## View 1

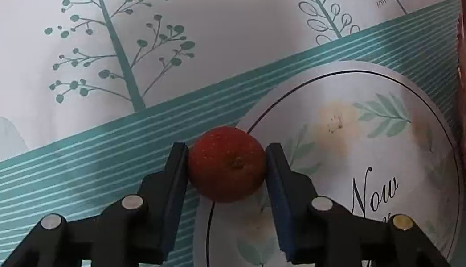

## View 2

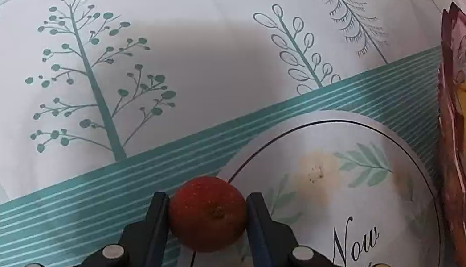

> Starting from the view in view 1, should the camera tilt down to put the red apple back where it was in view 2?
no
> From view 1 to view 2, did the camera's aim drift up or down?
up
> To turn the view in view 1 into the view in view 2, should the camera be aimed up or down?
up
